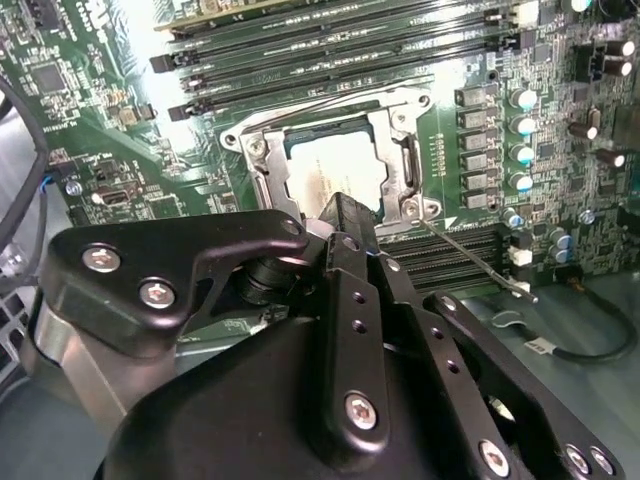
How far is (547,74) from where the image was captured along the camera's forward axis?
18.3 centimetres

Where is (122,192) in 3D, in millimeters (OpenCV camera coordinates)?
(-97, -22, 195)

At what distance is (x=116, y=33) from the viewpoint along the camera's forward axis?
175 millimetres

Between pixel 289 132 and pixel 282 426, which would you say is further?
pixel 289 132

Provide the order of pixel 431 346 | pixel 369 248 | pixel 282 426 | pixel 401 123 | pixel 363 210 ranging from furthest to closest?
1. pixel 401 123
2. pixel 363 210
3. pixel 369 248
4. pixel 431 346
5. pixel 282 426

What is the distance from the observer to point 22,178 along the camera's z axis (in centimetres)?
21.8

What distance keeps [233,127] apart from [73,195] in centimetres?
9.6

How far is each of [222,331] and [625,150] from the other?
0.241 metres

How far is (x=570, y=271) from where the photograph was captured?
23.1 cm

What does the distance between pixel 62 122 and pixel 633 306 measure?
307 millimetres

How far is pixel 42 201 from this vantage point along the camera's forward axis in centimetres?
18.0

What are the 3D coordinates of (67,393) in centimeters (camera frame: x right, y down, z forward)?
(-4.9, 3.0, 7.6)

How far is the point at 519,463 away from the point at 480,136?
6.08 inches

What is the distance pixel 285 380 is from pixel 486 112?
0.559 feet

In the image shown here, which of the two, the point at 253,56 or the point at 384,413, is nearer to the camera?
the point at 384,413

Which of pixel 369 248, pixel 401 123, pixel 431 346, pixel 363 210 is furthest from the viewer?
pixel 401 123

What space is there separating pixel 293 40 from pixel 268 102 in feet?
0.096

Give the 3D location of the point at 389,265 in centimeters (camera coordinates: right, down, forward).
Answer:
(2.3, 0.9, 12.7)

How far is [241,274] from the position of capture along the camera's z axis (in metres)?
0.108

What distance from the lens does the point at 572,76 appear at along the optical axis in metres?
0.183

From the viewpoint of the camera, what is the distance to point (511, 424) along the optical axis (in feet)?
0.302

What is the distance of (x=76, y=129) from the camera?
194mm

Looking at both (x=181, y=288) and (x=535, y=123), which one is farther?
(x=535, y=123)
